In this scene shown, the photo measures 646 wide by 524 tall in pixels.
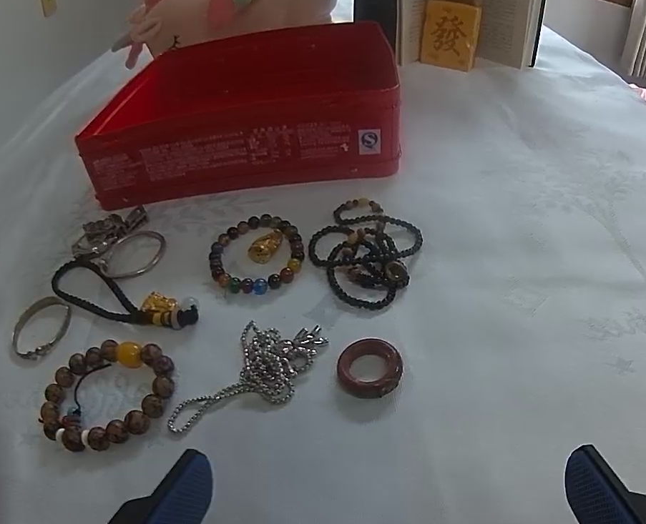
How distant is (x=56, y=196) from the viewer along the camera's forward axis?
375 millimetres

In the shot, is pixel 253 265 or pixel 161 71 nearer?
pixel 253 265

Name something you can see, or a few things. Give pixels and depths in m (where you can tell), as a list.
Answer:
- open red tin box (253, 122): 0.289 m
- silver chain (262, 369)
- red-brown ring (368, 369)
- yellow block (451, 11): 0.465 m
- wooden bead bracelet (107, 395)
- gold charm (124, 294): 0.254 m

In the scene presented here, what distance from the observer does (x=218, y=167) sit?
0.312 m

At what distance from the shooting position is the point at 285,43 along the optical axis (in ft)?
1.496

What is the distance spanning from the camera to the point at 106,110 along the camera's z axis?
1.128 feet

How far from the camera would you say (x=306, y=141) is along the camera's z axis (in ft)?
0.980

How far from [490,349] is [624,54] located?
2.280 m

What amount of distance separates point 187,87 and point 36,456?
431mm

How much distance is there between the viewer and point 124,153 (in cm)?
30.1

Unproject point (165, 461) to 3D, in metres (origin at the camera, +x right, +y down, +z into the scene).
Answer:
(-0.074, 0.086, 0.174)

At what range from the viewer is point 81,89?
66.0 centimetres

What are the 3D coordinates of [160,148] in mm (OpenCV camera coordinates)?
(-119, -85, 299)

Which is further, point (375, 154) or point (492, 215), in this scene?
point (375, 154)

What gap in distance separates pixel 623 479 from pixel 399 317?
0.134 m

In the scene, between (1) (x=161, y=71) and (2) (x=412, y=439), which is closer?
(2) (x=412, y=439)

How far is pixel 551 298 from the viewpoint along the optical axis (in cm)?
21.5

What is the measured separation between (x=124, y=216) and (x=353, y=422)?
250mm
